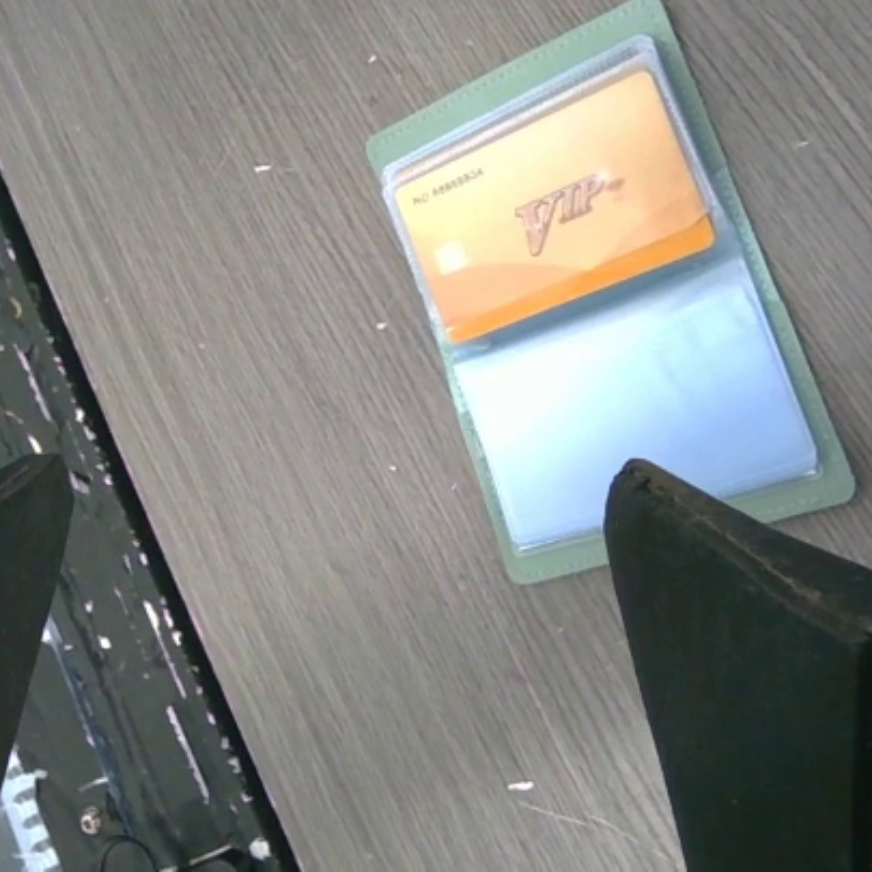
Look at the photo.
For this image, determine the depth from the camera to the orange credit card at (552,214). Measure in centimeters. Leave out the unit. 27.8
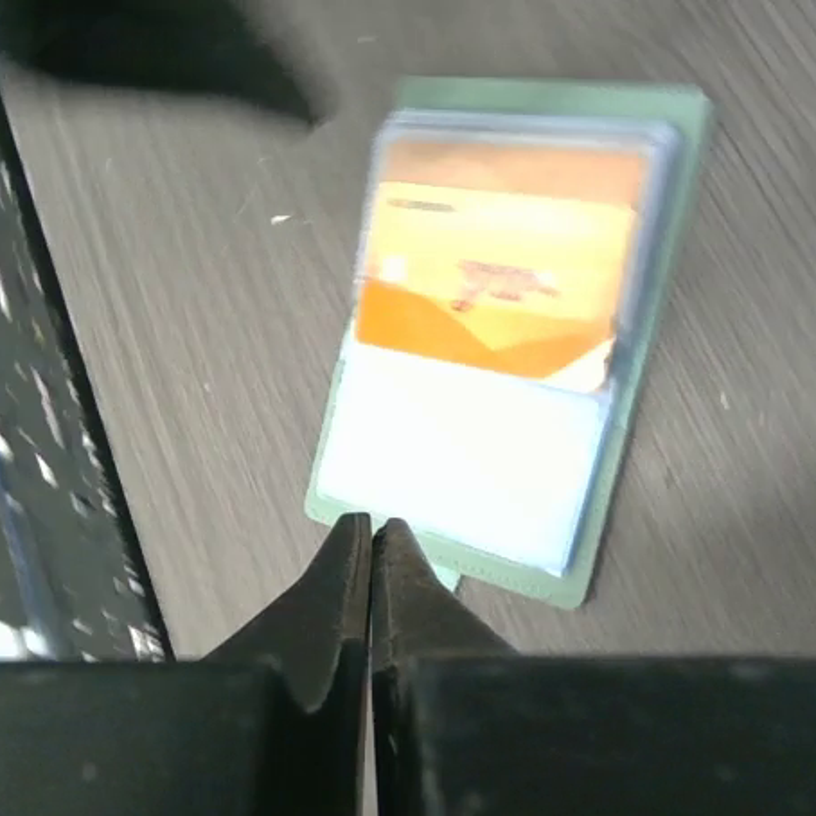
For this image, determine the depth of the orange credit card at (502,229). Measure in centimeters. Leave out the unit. 24.2
